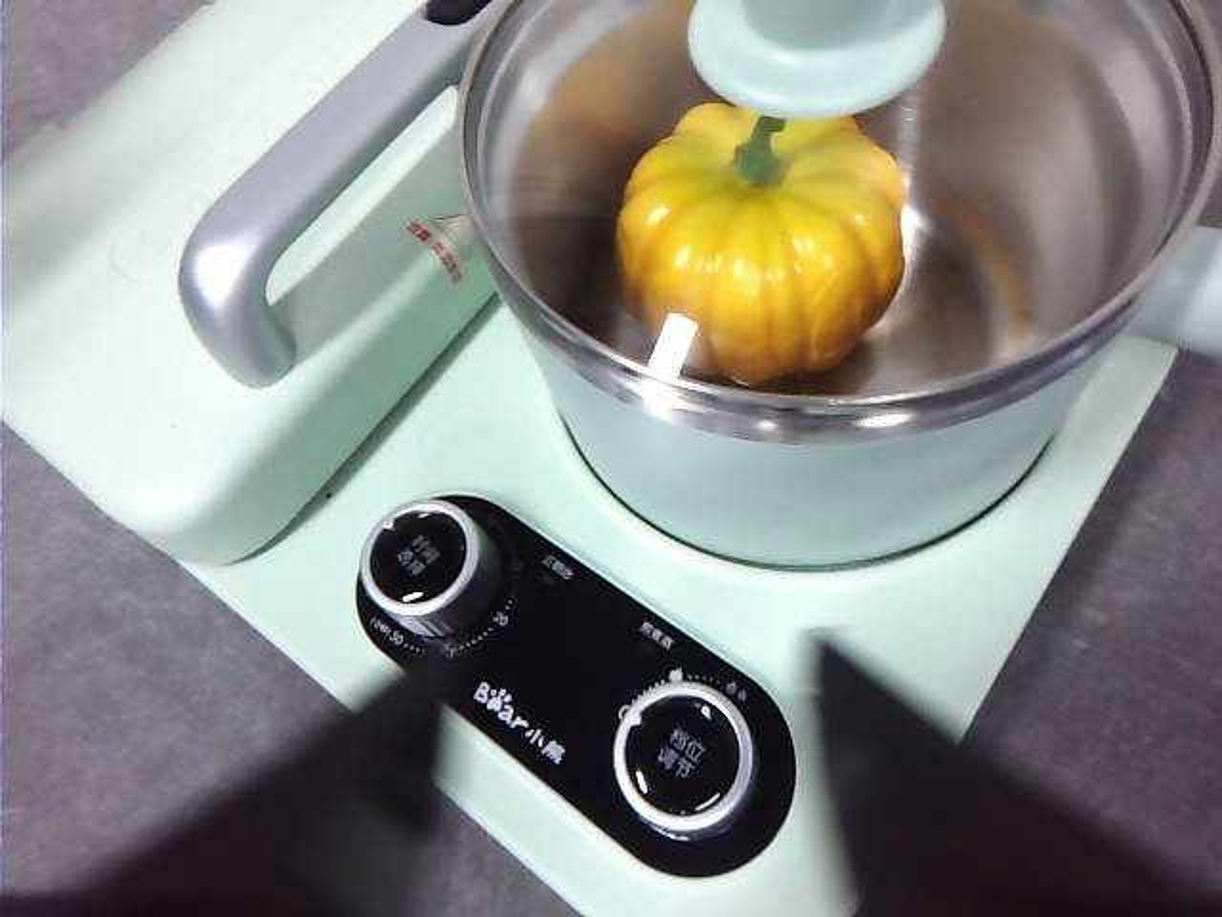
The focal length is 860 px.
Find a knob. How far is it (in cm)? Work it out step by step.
Pixel: (430, 564)
Edge pixels: (385, 518), (476, 619)
Size in the image = √((476 − 385)² + (619 − 518)²) = 136 px
True size ≈ 3.7 cm
Distance = focal length × true size ÷ size in the image = 860 × 3.7 ÷ 136 = 23.4 cm
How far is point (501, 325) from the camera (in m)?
0.285
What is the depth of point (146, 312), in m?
0.265
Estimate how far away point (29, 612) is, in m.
0.329
